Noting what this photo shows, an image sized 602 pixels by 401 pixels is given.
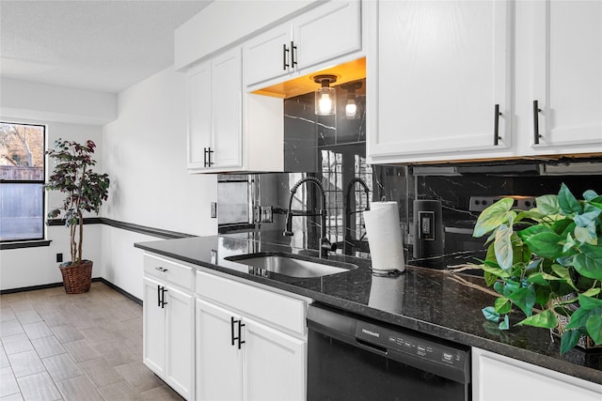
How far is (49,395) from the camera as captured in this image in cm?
260

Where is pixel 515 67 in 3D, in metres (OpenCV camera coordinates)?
(0.66, -0.41, 1.27)

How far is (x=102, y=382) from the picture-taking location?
2779 mm

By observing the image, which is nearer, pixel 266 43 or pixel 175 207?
pixel 266 43

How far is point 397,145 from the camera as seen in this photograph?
1595mm

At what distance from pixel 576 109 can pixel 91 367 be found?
10.8 ft

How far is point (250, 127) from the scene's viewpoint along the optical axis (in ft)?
8.23

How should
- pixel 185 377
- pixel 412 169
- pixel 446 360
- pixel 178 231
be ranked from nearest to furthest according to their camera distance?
pixel 446 360 < pixel 412 169 < pixel 185 377 < pixel 178 231

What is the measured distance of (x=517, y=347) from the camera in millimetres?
986

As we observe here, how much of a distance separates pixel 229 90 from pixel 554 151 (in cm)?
188

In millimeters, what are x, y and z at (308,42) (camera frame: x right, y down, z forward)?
(38, -760, 1982)

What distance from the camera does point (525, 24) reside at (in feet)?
4.09

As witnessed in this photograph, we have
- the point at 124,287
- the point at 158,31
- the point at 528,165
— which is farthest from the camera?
the point at 124,287

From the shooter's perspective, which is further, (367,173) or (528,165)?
(367,173)

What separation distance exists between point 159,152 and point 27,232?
246 cm

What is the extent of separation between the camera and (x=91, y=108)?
200 inches

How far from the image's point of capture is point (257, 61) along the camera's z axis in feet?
7.61

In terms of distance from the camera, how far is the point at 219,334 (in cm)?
204

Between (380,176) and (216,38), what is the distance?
1404mm

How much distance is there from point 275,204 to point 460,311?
5.59 feet

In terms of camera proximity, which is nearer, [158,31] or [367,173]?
[367,173]

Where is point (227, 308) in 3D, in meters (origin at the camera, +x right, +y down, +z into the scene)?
(-0.36, 0.52, 1.98)

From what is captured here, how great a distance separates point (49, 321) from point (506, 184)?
4253 millimetres
